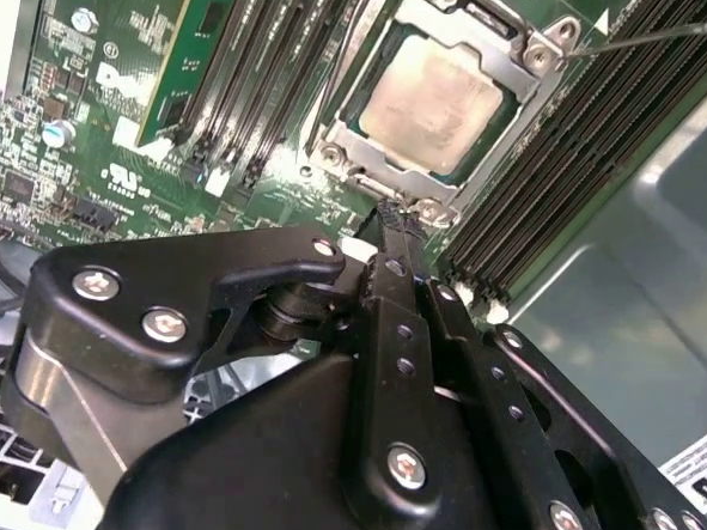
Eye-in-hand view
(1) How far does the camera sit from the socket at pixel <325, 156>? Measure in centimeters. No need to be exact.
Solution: Around 18 cm.
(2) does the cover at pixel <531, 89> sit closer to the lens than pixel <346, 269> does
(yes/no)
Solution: No.
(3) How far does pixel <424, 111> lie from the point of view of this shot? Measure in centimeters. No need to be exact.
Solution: Around 17 cm.
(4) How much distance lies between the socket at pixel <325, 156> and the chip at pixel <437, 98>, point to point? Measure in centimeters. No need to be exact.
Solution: Around 5 cm.
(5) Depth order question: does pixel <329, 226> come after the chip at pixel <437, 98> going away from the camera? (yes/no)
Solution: Yes.
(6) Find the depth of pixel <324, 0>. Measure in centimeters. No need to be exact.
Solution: Around 16 cm.
